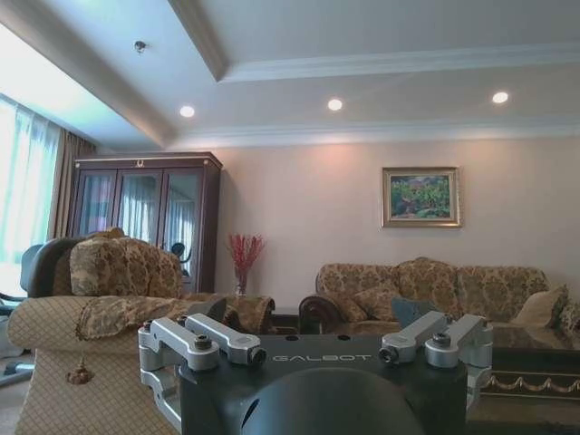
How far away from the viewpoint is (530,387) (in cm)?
144.3

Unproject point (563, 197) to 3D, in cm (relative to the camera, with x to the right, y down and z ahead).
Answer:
(265.6, -25.1, 344.1)

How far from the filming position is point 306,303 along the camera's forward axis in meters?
2.702

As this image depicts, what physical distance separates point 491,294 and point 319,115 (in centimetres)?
232.5

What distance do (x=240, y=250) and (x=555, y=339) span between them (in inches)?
101.21

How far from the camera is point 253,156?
3955 mm

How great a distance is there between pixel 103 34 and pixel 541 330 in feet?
11.817

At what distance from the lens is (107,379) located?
147.8 centimetres

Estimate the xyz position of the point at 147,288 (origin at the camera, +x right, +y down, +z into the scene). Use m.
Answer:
(-0.776, 0.356, 1.918)

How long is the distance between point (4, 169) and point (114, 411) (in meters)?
2.859

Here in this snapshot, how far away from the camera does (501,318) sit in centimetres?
295.5

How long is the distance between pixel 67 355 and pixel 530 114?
13.885 feet

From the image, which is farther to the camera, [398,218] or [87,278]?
[398,218]

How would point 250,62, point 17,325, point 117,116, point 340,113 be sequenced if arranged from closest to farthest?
point 17,325
point 250,62
point 117,116
point 340,113

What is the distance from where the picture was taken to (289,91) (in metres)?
3.211

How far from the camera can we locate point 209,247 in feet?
11.869

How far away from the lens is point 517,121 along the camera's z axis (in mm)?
3594

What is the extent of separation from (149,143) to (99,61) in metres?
1.231

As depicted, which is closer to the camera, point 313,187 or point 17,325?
point 17,325

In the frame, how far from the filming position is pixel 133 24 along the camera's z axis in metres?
2.400

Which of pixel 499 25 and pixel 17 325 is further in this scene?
pixel 499 25

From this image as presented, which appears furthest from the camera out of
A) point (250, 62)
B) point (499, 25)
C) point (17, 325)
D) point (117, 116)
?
point (117, 116)

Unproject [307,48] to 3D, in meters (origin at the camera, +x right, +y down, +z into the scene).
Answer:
(0.131, -1.374, 2.794)
